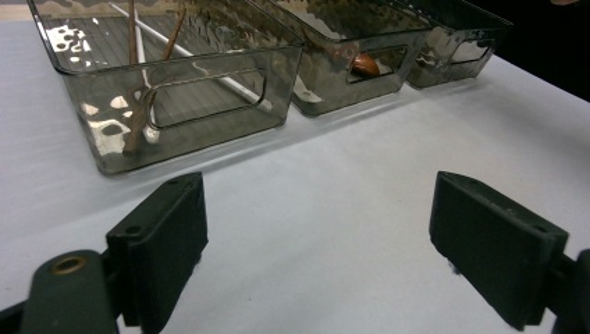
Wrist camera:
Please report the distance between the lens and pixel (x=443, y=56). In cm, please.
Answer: Looks like 35.4cm.
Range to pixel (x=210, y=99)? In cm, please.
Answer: 27.3cm, roughly.
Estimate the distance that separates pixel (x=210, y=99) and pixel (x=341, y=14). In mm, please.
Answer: ~256mm
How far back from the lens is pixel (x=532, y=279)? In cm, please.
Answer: Maybe 6.6cm.
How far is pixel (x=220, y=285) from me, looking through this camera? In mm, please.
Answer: Roughly 163mm from the viewpoint.
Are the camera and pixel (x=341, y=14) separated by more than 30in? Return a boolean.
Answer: False
